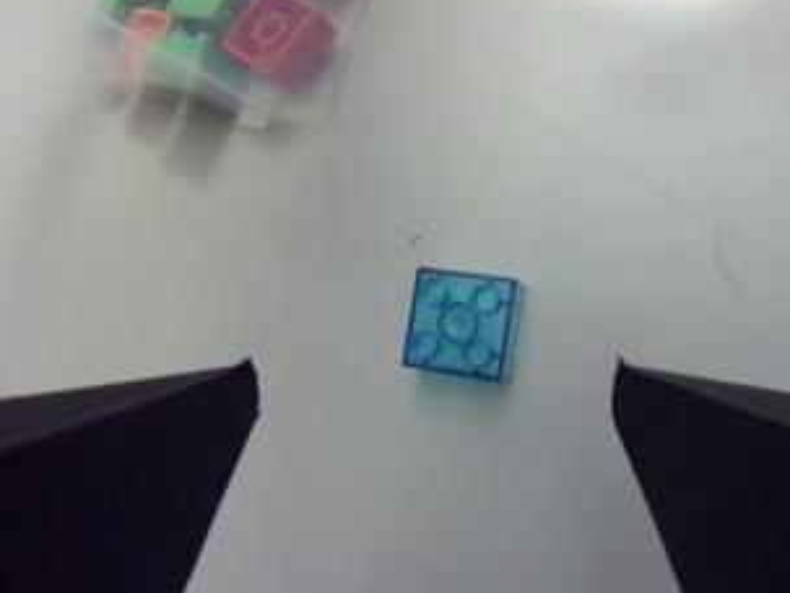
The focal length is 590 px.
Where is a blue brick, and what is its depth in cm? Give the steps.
Position in the image: (463, 323)
Edge pixels: (408, 316), (516, 332)
Size in pixels = sqrt((516 - 408)^2 + (332 - 316)^2) = 109 px
Real size ≈ 3.3 cm
Distance from the camera = focal length * real size / size in pixels = 590 * 3.3 / 109 = 17.9 cm
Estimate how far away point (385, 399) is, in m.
0.197
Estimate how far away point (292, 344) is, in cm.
21.1
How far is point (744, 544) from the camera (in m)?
0.061
